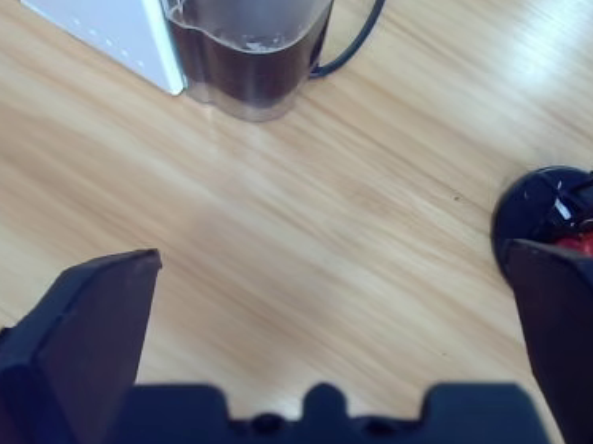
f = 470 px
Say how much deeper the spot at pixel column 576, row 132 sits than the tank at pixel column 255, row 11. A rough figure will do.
125 mm
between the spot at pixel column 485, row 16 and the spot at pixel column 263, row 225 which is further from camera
the spot at pixel column 485, row 16
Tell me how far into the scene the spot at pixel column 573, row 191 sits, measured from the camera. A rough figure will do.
328 mm
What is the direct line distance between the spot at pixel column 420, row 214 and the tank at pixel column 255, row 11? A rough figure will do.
169 mm
